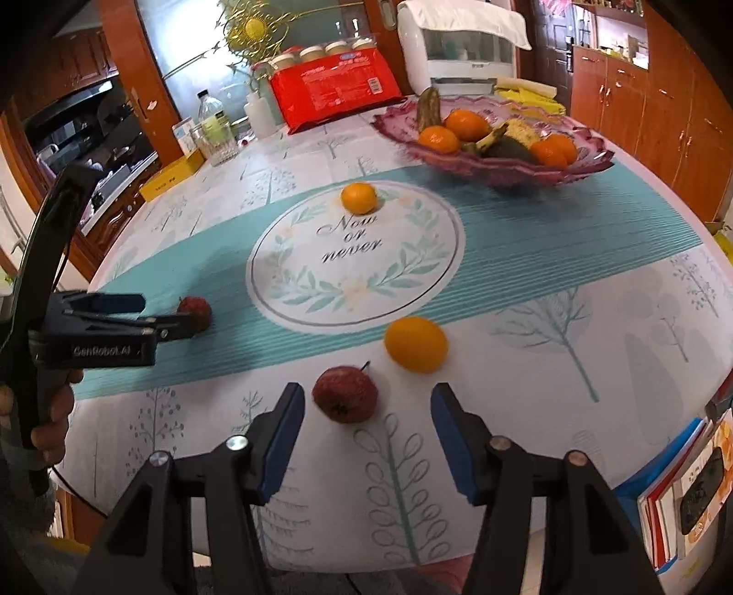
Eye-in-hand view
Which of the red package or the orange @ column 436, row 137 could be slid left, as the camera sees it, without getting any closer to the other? The red package
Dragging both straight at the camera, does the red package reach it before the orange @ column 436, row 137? No
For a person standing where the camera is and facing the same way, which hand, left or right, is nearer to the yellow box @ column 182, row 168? Left
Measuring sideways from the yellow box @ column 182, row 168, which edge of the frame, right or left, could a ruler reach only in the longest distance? Right
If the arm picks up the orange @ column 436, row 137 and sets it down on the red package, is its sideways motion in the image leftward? Yes
